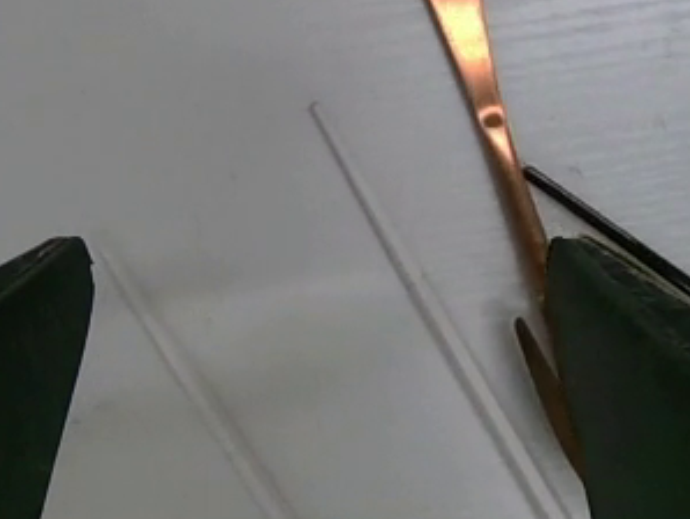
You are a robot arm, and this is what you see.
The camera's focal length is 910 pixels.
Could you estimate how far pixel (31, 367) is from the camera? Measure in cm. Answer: 12.4 centimeters
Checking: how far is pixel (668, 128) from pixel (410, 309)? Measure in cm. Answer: 7.8 centimeters
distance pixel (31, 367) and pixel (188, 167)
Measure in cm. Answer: 10.4 centimeters
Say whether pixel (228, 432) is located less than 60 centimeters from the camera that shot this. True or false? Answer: true
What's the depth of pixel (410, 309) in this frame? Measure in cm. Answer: 22.7 centimeters
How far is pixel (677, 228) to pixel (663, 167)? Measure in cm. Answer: 1.5 centimeters
